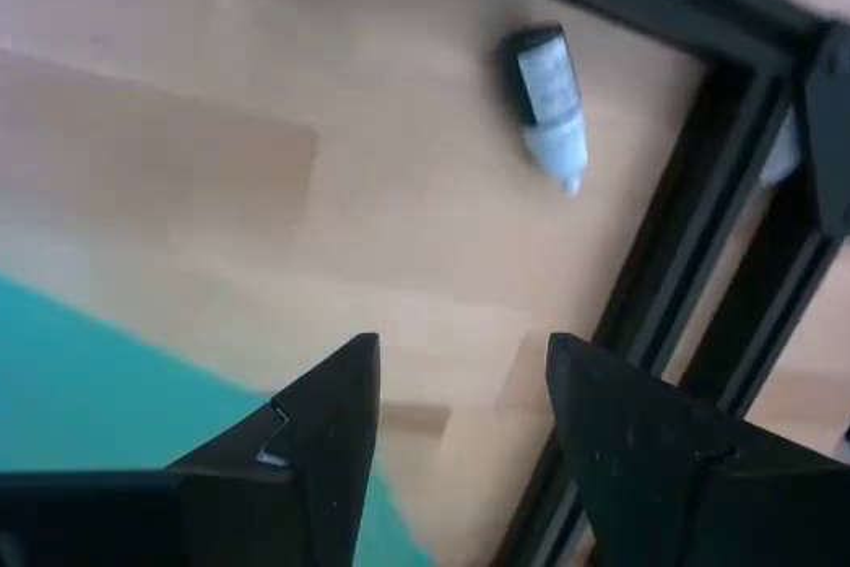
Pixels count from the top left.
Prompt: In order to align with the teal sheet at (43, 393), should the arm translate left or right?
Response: left

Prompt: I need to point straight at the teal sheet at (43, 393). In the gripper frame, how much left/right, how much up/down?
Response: 12.3 centimeters to the left, 3.2 centimeters down

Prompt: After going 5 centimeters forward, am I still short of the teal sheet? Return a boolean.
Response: false

